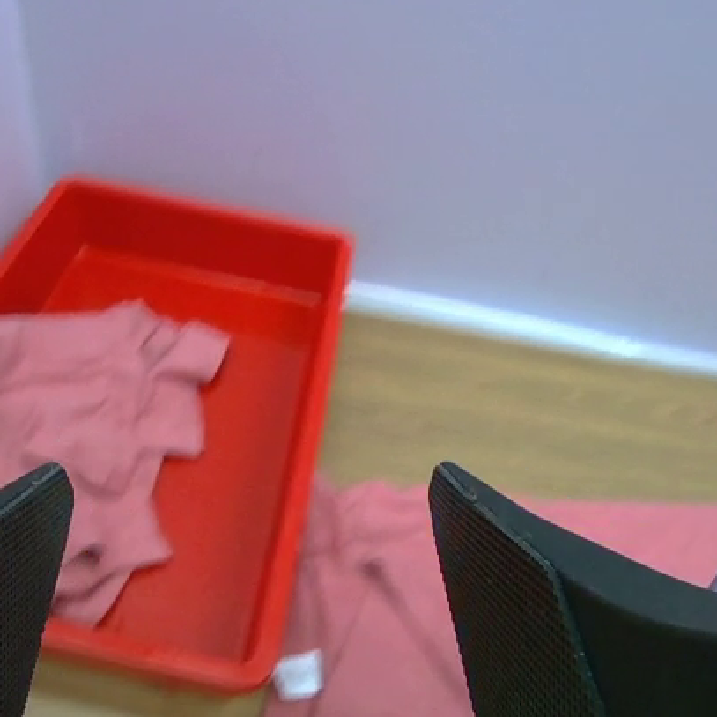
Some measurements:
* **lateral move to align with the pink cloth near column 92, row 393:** 0.136 m left.
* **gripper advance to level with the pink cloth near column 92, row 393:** 0.262 m.
